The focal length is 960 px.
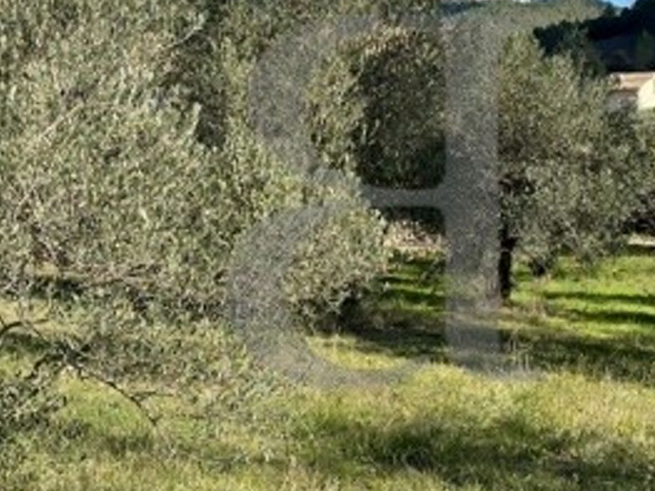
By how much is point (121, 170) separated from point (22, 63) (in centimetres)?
130

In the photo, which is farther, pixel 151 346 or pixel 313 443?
pixel 313 443

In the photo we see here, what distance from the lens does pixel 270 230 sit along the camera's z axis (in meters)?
10.8

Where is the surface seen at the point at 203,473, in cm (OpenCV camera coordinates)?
(-109, 202, 872)

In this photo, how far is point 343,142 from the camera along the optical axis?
57.1 feet

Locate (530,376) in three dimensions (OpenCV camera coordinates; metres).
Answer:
(3.10, 1.98, 14.51)

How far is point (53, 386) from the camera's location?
23.8ft

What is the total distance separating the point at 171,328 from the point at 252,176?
1.43 m

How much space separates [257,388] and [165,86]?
860 cm

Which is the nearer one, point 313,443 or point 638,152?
point 313,443

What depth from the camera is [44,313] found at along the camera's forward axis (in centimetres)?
655

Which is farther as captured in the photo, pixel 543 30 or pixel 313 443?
pixel 543 30

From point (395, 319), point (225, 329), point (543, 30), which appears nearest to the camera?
point (225, 329)

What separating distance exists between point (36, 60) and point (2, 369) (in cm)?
248

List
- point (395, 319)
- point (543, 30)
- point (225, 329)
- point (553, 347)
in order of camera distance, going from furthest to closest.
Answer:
1. point (543, 30)
2. point (395, 319)
3. point (553, 347)
4. point (225, 329)

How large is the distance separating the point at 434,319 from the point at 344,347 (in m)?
4.69

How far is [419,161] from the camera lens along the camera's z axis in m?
20.1

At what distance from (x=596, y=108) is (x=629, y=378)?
35.8ft

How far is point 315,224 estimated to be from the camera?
1329 cm

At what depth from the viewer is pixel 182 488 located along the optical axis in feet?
27.0

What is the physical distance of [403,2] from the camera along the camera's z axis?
65.6 feet

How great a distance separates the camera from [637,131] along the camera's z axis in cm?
2496

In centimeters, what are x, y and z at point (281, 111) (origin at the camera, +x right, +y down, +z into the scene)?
(-80, -243, 1723)
